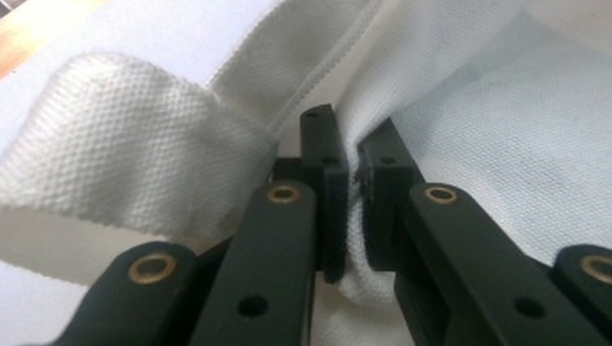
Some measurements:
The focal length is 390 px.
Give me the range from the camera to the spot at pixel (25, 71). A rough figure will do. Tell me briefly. I'd estimate 25 centimeters.
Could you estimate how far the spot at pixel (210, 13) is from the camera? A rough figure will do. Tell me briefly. Its depth is about 25 centimeters.
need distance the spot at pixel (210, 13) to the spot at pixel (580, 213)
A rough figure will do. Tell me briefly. Approximately 23 centimeters.
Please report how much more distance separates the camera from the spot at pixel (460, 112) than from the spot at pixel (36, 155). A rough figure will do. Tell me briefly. by 5 centimeters
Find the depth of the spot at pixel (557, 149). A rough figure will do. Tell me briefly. 11 centimeters from the camera.
